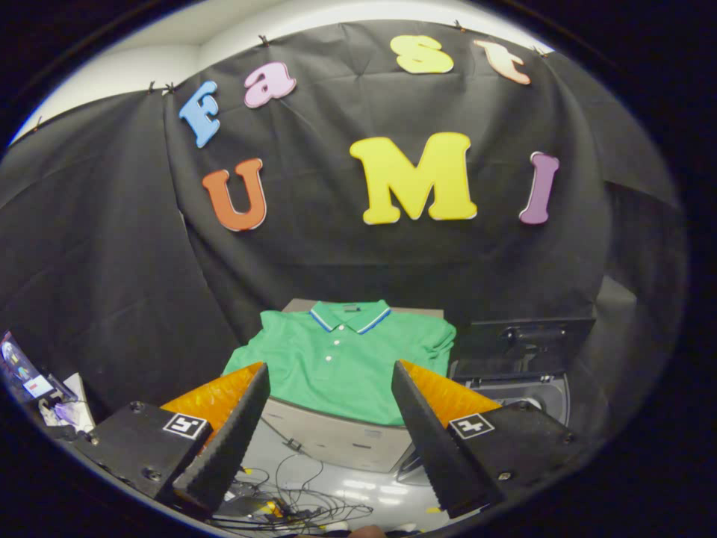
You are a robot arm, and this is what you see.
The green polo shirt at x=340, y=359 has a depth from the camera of 0.397 m.
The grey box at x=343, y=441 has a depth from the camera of 0.317 m.
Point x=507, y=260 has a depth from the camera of 0.774 m.
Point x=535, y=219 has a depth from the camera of 0.663 m.
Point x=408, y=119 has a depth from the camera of 0.574 m.
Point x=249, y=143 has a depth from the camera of 0.679 m.
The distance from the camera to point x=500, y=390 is 0.441 m.
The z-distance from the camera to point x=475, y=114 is 0.515 m.
